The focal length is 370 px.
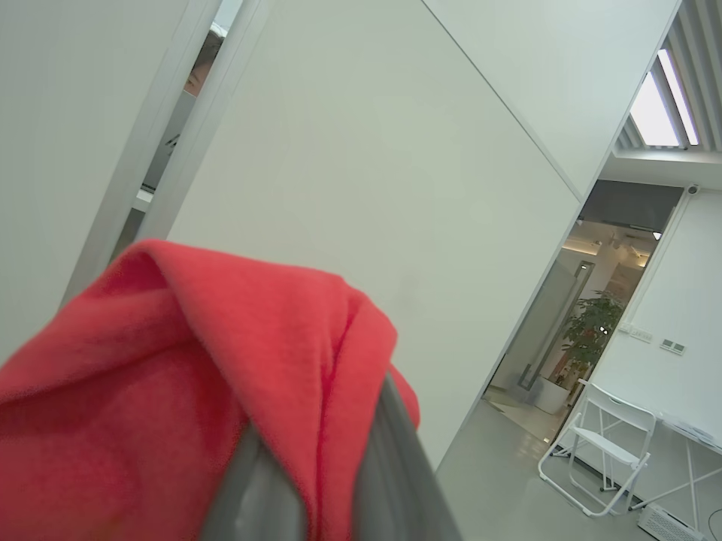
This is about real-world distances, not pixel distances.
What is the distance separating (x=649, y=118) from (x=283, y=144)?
104.14 inches

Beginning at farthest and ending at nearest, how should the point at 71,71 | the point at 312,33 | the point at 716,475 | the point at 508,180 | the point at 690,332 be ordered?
the point at 690,332 > the point at 716,475 > the point at 508,180 > the point at 312,33 > the point at 71,71

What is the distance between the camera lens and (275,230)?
0.500 metres

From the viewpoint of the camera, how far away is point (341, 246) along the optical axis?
1.894ft

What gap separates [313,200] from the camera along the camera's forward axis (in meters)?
0.516

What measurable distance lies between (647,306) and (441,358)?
250.4 centimetres

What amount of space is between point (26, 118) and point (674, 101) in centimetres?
295.2

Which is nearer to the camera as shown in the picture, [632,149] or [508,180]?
[508,180]

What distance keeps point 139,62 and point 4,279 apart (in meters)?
0.296

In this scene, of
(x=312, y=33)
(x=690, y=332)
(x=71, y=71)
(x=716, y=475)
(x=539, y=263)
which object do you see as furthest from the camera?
(x=690, y=332)

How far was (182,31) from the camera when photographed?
0.373m

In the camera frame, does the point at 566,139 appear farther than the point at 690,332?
No

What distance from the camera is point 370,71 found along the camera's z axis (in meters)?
0.491

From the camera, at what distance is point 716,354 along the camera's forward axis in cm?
233.8

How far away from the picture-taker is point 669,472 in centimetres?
230.9

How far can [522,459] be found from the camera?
94.20 inches

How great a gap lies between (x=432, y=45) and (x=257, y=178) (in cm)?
31.8

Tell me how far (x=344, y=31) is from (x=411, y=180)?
0.775 ft

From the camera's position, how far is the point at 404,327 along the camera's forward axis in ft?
2.351

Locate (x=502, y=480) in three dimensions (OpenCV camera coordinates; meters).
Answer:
(0.738, 1.101, 2.011)

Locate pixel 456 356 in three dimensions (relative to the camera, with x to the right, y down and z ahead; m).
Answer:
(0.212, 0.192, 0.853)

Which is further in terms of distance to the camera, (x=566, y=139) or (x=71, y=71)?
(x=566, y=139)

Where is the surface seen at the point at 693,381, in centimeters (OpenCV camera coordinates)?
(198.7, 66.5, 237.1)
